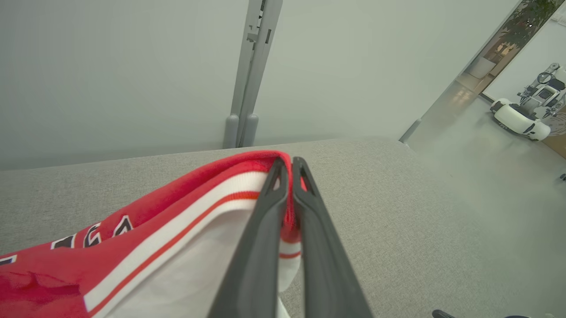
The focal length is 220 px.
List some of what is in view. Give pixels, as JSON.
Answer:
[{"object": "white machine", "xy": [522, 121]}]

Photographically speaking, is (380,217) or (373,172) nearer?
(380,217)

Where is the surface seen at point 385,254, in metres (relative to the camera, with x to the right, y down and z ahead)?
(0.157, 0.156, 0.321)

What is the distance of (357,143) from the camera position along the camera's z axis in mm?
545

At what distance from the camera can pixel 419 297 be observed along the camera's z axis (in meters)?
0.290

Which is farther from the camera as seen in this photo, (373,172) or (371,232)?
(373,172)

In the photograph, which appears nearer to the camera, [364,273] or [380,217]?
[364,273]

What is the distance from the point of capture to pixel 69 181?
10.11 inches

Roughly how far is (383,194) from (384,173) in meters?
0.078

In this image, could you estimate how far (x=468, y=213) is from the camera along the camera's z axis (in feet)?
1.610

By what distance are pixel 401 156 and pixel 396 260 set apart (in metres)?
0.340

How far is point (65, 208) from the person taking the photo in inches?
8.94

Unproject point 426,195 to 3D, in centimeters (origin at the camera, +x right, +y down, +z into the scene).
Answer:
(33.2, 10.1, 48.5)

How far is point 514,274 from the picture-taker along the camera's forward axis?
1.295 ft

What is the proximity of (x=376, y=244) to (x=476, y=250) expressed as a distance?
0.263 m

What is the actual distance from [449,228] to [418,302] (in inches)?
8.61

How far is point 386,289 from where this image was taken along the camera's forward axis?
0.913 feet

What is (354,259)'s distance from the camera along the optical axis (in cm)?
29.3
